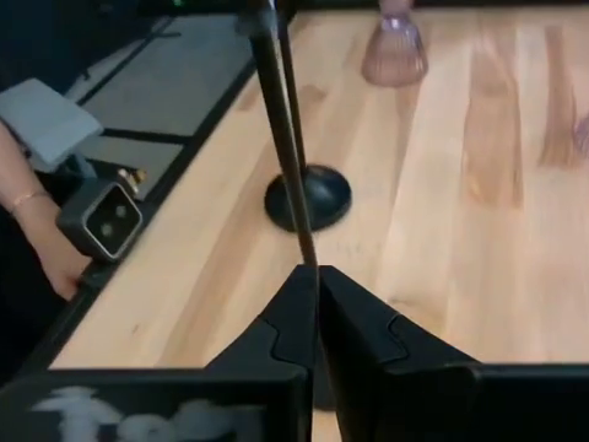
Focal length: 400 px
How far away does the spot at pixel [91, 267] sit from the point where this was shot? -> ~29.5 centimeters
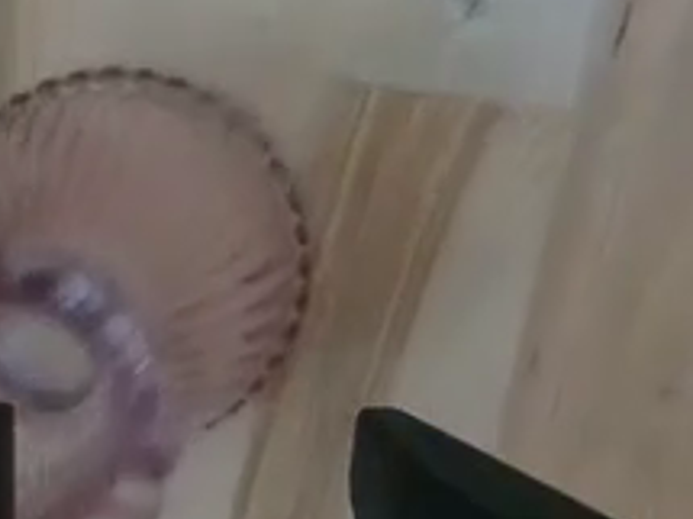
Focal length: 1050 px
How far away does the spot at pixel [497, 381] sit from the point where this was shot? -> ~21.3 centimeters
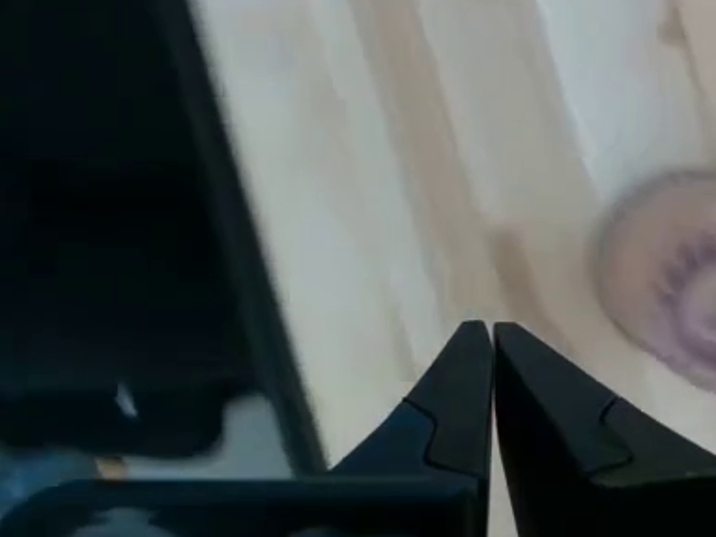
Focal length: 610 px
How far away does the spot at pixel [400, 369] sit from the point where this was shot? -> ~25.3 centimeters
